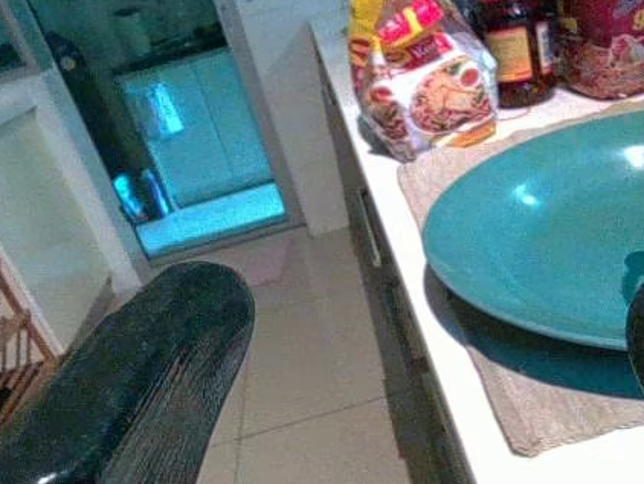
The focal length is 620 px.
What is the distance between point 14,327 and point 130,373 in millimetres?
1707

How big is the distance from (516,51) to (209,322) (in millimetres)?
509

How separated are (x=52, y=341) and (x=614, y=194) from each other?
1.653m

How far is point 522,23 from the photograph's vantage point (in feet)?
1.695

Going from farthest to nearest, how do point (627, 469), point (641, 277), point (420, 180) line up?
1. point (420, 180)
2. point (641, 277)
3. point (627, 469)

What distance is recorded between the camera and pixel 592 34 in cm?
48.5

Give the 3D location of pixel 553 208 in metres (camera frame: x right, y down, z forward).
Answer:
(0.126, -0.018, 0.330)

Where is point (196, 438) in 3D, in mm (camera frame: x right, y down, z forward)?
(-17, 26, 85)

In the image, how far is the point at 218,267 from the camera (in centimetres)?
9.6

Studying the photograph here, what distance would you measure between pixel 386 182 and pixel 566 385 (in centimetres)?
27.5

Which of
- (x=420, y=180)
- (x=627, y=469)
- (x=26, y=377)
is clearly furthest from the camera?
(x=26, y=377)

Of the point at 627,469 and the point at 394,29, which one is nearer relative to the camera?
the point at 627,469

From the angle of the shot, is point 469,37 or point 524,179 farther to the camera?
point 469,37

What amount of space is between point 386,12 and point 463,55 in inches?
2.69

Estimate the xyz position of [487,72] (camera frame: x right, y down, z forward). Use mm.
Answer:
(132, -135, 486)

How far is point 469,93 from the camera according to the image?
481 millimetres

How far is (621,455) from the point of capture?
19.2 cm

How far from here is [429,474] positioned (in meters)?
1.140

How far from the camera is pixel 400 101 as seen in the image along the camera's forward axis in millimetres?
475

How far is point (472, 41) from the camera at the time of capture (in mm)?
490

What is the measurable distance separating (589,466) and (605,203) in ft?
0.560

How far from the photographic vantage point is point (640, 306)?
97mm

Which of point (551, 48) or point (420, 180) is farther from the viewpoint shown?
point (551, 48)
